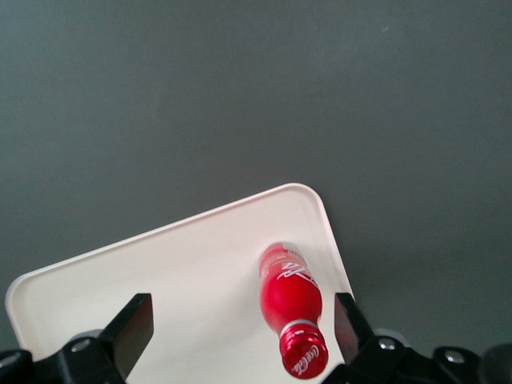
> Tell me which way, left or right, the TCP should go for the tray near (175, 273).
left
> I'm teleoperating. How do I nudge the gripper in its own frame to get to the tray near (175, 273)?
9.0cm left / 6.8cm down / 19.9cm forward.
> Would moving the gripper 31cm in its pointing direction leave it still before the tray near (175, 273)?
No.
